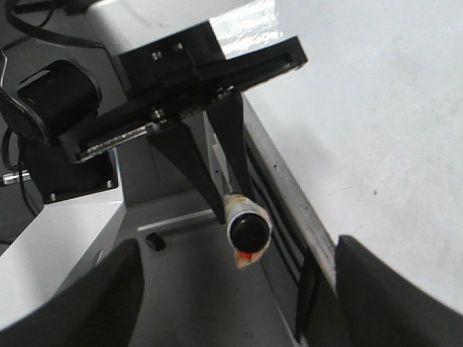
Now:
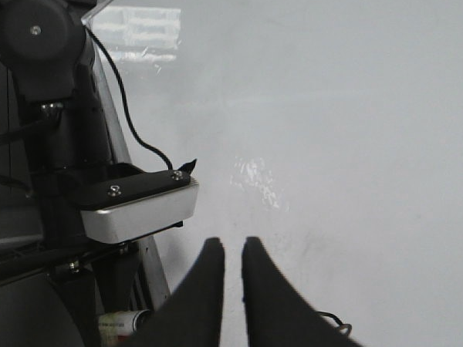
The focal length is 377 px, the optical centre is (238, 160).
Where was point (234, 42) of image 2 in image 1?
out of view
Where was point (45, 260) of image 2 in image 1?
moved
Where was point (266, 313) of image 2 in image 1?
on the gripper
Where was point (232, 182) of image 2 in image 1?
[360, 52]
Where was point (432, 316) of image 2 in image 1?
out of view
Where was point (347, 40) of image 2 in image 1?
out of view
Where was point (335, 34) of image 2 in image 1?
out of view
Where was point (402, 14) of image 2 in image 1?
out of view
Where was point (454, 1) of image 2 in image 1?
out of view
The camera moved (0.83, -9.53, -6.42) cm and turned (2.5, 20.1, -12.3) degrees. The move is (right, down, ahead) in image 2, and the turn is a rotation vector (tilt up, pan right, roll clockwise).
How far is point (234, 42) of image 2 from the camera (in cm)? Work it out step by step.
Same point in image 1: out of view, so can't triangulate
Depth ≈ 54.8 cm
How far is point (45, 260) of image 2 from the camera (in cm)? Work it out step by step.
Same point in image 1: it moved, so can't triangulate
Depth ≈ 23.8 cm
